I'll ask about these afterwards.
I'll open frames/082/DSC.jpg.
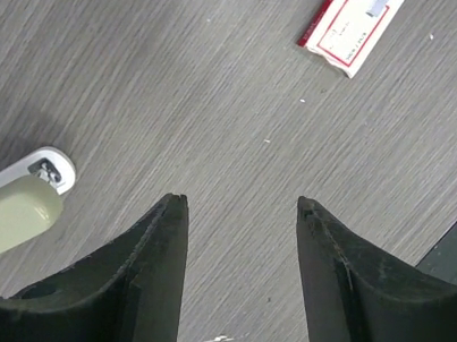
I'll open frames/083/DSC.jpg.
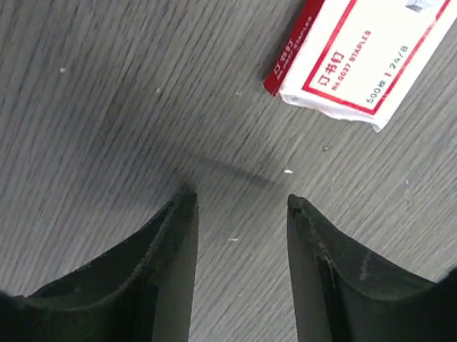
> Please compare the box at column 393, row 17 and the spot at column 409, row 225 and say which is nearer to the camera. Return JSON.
{"value": "box at column 393, row 17"}
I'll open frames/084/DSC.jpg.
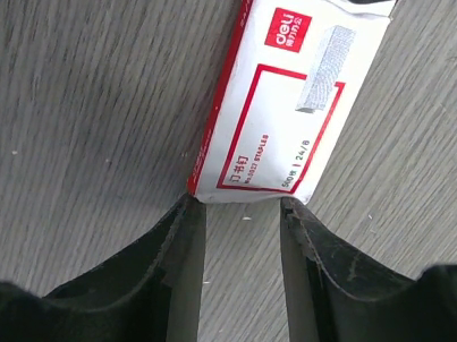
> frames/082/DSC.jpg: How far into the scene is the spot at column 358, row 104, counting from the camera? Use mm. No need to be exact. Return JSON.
{"value_mm": 291}
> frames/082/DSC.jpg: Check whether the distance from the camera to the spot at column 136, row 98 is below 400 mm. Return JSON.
{"value": true}
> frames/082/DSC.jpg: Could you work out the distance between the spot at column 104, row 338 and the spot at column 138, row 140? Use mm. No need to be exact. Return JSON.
{"value_mm": 220}
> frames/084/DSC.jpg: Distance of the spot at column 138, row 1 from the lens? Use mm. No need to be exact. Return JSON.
{"value_mm": 113}
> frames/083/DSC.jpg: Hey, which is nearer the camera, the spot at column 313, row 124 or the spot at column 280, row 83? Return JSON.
{"value": "spot at column 280, row 83"}
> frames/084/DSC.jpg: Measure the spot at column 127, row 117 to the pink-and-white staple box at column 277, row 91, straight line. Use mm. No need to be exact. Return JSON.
{"value_mm": 44}
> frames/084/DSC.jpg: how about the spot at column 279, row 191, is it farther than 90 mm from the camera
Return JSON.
{"value": true}
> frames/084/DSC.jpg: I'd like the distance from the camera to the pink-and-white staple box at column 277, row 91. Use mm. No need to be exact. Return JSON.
{"value_mm": 121}
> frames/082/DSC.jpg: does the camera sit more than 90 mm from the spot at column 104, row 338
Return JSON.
{"value": false}
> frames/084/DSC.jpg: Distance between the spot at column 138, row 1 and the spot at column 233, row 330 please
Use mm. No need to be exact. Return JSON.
{"value_mm": 144}
